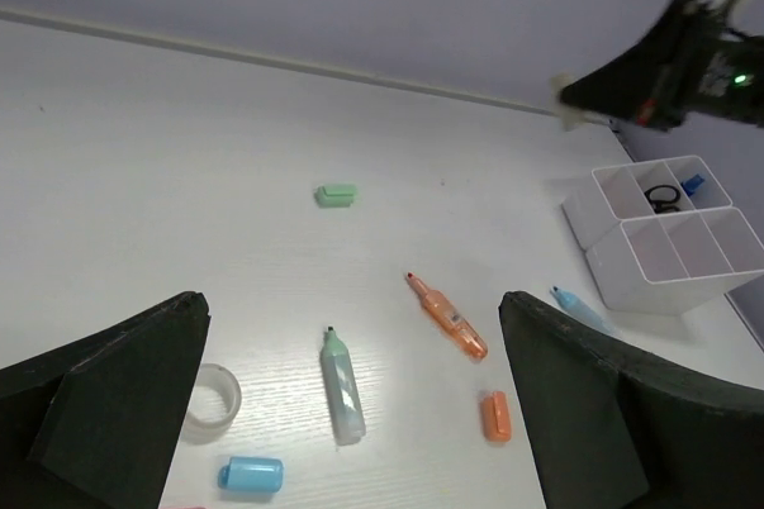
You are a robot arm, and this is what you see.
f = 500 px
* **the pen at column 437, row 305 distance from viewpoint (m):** 0.517
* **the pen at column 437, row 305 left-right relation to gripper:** right
